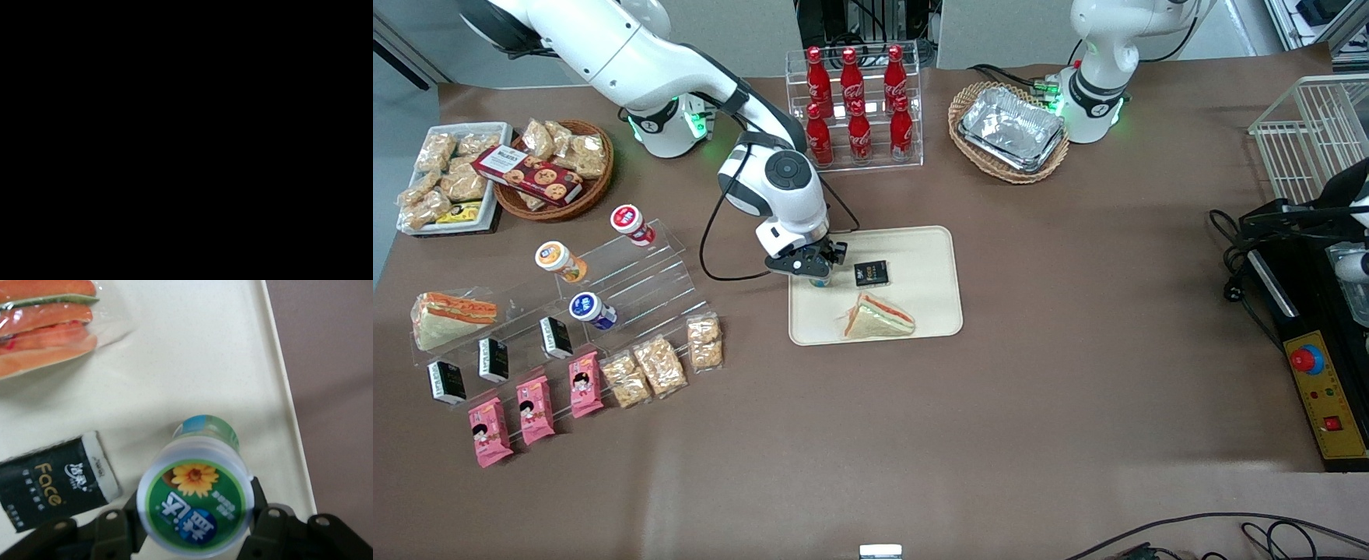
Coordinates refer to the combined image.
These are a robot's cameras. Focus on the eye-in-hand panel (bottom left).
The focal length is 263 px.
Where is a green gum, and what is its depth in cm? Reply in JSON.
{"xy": [195, 502], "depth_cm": 11.8}
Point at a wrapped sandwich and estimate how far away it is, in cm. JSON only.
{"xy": [47, 322], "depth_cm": 15.9}
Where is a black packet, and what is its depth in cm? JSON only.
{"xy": [57, 482], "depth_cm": 18.4}
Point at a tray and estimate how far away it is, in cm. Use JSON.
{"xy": [202, 335], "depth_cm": 20.1}
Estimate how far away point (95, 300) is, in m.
0.194
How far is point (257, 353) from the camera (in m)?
0.203
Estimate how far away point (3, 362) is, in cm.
13.5
